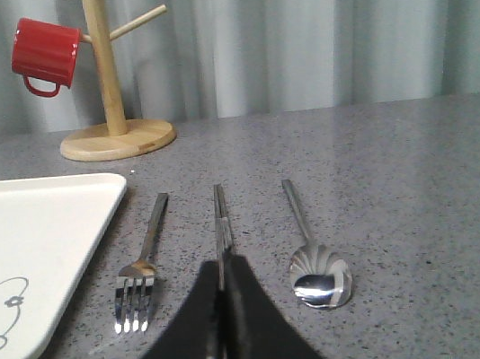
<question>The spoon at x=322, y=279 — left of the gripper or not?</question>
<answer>no</answer>
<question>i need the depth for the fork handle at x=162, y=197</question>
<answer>41.2 cm</answer>
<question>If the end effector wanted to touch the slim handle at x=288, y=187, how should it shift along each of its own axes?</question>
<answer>right 6.1 cm / down 8.8 cm / forward 28.0 cm</answer>
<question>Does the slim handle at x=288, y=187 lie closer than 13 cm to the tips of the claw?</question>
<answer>no</answer>
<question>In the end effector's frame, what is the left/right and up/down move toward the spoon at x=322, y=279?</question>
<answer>right 5.9 cm / down 8.4 cm</answer>
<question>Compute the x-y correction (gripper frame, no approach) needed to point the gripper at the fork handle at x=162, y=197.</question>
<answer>left 5.6 cm / down 9.8 cm</answer>
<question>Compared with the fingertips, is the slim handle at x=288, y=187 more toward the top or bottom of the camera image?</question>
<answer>top</answer>
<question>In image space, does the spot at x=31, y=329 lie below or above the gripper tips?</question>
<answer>below</answer>
